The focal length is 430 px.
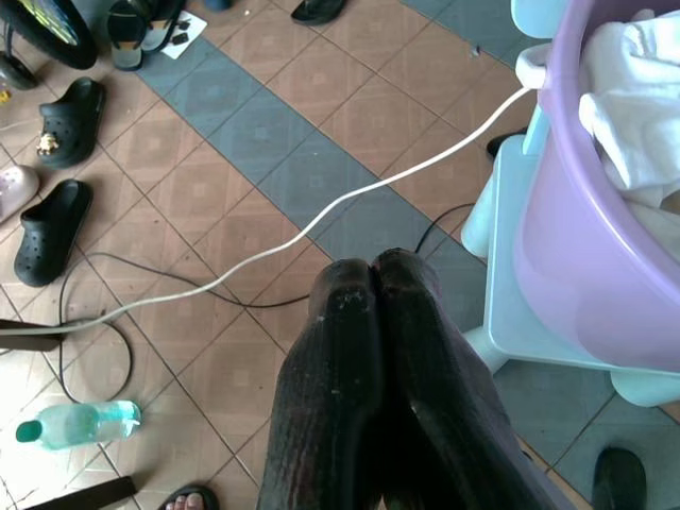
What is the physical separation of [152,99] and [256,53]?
0.282 metres

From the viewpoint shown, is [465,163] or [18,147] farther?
[18,147]

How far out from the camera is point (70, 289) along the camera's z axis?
962 mm

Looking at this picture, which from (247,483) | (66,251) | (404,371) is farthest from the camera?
(66,251)

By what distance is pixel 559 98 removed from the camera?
0.229 m

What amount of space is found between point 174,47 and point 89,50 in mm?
209

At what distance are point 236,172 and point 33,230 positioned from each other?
464 mm

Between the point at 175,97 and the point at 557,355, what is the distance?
99.2 cm

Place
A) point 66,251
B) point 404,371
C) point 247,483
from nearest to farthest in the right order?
point 404,371 → point 247,483 → point 66,251

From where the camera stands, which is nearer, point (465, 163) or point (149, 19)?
point (465, 163)

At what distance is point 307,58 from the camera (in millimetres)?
998

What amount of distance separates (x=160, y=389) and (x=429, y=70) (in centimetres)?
88.1

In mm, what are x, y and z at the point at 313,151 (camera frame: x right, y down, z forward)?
(-63, -230, 936)

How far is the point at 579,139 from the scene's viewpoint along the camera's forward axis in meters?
0.217

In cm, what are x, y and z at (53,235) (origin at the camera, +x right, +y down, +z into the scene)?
(-64.3, -4.8, 94.8)

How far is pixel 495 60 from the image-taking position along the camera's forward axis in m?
0.914

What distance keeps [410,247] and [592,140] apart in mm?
629

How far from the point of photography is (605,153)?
0.707 feet

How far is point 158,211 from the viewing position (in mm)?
968

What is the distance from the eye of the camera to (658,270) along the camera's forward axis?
19.1 cm

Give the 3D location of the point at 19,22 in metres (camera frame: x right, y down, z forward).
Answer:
(-0.688, -0.500, 0.910)

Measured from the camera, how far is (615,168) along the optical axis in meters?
0.210
